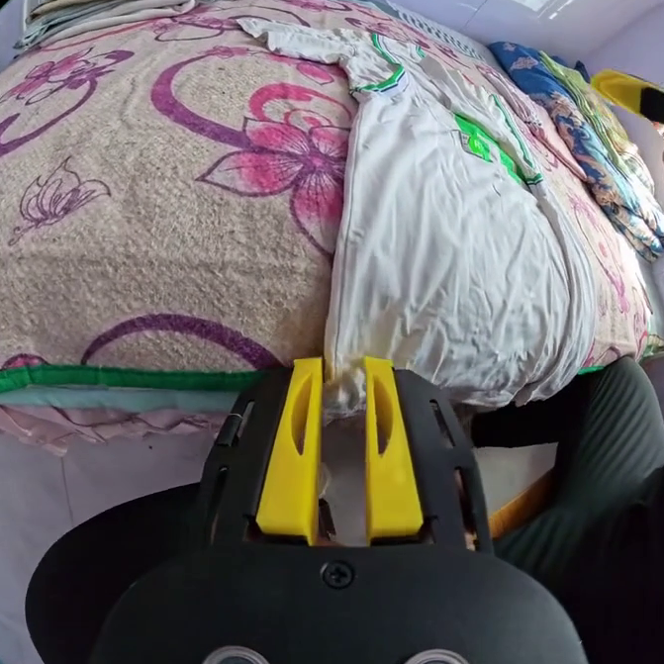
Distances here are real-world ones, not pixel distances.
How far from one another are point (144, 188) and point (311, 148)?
0.153m

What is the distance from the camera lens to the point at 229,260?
192 mm

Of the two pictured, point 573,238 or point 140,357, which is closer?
point 140,357

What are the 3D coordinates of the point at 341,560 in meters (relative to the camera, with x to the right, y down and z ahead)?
(0.001, 0.047, 0.045)

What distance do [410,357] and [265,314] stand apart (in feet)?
0.467

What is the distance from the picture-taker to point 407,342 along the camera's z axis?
0.846 ft

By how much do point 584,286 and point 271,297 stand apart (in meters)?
0.575

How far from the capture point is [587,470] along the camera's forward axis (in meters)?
0.343

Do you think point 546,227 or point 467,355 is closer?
point 467,355

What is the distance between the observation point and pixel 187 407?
0.223m

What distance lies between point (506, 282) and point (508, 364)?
4.22 inches

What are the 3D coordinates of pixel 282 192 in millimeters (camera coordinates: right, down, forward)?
(-42, -116, 216)

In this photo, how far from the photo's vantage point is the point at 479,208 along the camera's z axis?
31.8cm

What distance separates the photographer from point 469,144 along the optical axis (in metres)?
0.381

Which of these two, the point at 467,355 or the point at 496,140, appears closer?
the point at 467,355

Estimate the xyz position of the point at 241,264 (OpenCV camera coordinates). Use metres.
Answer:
(-0.066, -0.050, 0.195)

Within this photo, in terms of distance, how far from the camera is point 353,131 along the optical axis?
0.920ft

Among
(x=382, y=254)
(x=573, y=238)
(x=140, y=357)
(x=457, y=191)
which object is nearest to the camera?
(x=140, y=357)

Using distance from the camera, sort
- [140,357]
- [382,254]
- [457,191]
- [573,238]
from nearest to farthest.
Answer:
[140,357]
[382,254]
[457,191]
[573,238]

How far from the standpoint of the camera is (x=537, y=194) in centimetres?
42.5

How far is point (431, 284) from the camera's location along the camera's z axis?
0.260 meters

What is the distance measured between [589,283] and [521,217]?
26.6cm

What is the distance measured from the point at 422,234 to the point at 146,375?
0.277 metres
